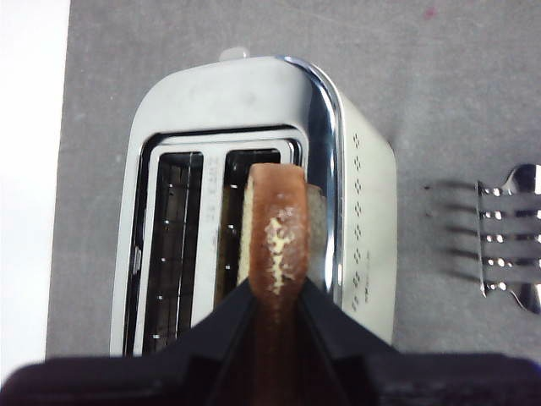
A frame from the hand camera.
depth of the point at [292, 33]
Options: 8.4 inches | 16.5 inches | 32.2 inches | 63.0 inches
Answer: 16.5 inches
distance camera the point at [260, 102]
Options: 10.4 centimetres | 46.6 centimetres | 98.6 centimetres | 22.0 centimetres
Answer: 22.0 centimetres
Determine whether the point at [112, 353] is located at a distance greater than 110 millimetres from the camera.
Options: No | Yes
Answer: Yes
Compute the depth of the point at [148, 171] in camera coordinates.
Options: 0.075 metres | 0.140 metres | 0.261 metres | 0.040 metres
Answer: 0.261 metres
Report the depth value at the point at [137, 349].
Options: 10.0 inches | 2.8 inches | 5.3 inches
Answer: 10.0 inches
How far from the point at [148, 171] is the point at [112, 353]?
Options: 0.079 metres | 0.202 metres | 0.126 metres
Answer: 0.126 metres
